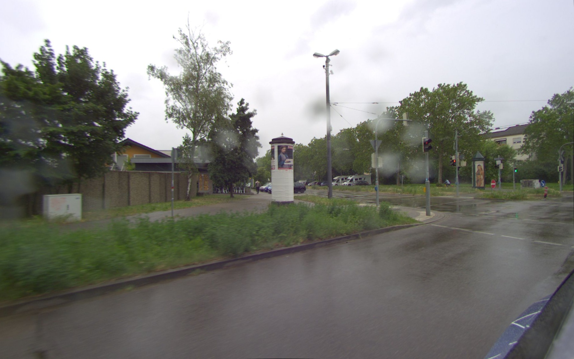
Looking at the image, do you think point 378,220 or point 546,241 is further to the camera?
point 378,220

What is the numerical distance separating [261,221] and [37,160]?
1113 cm

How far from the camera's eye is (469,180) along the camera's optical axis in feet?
220

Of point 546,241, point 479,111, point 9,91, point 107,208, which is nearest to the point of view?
point 546,241

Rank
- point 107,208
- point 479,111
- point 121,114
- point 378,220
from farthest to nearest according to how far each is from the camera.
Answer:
point 479,111 → point 107,208 → point 121,114 → point 378,220

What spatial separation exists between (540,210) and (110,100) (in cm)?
1993

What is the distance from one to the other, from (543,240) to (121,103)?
1690 cm

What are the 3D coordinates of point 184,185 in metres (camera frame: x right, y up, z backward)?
(-9.00, -0.79, -27.01)

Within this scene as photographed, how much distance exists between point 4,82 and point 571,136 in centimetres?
5775

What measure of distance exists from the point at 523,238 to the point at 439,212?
18.3 ft

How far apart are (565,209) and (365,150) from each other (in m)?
59.6

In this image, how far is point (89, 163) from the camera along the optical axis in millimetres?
13994

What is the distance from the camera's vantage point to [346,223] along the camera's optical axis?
26.5 ft

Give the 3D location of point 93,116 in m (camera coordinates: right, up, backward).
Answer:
(-8.50, 2.57, -13.32)

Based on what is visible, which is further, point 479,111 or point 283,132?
point 479,111

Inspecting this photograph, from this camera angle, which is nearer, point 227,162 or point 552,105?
point 227,162

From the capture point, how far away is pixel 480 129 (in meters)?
47.2

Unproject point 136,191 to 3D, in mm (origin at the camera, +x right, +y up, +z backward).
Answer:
(-10229, -1054, -20752)

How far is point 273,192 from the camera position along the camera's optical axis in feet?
61.7

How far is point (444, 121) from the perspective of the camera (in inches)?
1730

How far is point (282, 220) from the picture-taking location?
23.2 feet

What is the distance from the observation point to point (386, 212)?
30.5ft

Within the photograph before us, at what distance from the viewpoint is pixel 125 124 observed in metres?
15.2
